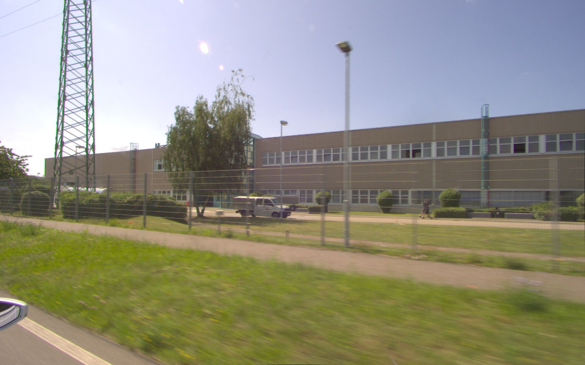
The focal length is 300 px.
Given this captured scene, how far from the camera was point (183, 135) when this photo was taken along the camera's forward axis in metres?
22.9

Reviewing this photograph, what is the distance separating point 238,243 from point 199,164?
15319 mm

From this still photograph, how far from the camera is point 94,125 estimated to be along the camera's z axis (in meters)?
31.6

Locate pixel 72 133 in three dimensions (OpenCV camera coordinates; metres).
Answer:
(-22.13, -5.30, 29.98)

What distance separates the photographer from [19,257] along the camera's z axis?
6.38m

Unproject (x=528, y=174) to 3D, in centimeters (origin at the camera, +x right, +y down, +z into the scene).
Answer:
(2427, -133, 3077)

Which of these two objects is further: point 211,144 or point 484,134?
point 484,134

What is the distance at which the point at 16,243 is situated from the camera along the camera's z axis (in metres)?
7.96

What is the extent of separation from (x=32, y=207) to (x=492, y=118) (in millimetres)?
40179

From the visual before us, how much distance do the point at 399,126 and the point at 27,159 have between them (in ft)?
124

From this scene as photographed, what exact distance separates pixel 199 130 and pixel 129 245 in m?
16.1

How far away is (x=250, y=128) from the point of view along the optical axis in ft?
79.7

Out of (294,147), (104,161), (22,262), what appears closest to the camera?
(22,262)

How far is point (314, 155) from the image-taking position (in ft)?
136

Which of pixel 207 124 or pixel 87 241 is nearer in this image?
pixel 87 241

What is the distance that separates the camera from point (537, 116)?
3057 centimetres

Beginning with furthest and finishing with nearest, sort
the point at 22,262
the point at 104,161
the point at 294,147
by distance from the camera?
the point at 104,161 > the point at 294,147 > the point at 22,262

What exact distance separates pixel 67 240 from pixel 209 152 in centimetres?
1506

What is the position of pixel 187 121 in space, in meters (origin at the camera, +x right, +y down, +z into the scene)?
(-8.33, -5.04, 23.62)

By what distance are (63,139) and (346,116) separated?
1289 inches

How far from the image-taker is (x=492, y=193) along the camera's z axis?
3210 centimetres

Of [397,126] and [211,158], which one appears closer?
[211,158]

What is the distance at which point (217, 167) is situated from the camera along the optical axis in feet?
76.8
